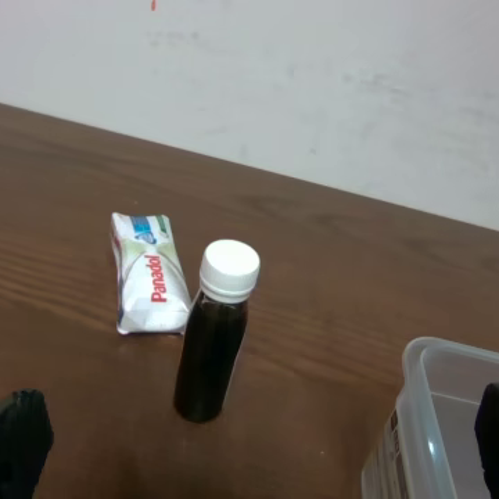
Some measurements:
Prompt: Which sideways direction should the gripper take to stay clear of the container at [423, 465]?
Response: Left

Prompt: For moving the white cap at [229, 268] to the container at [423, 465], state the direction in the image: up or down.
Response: Down

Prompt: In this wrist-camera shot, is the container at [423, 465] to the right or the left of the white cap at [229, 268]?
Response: Right

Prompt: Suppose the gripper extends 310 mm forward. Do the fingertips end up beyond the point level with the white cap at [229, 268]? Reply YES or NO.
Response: YES

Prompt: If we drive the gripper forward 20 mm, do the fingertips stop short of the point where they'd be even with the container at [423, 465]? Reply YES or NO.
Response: YES

